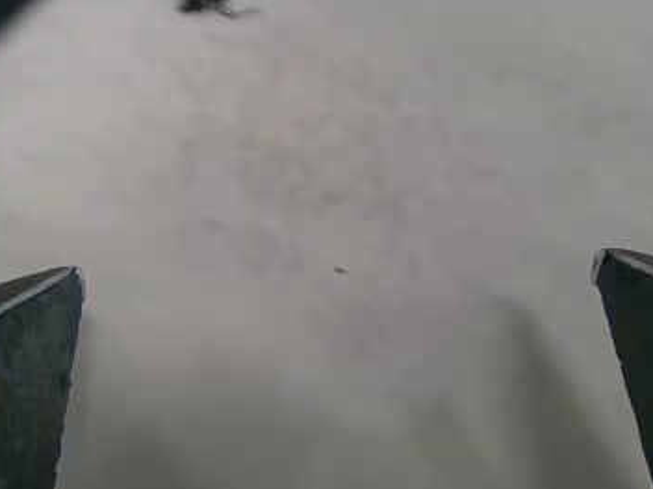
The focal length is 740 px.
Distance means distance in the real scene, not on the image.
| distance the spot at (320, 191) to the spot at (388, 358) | 35mm |
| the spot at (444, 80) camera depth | 155mm |
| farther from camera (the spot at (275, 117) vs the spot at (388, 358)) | the spot at (275, 117) |
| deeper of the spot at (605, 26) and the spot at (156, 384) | the spot at (605, 26) |
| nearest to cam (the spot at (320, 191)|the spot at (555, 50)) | the spot at (320, 191) |
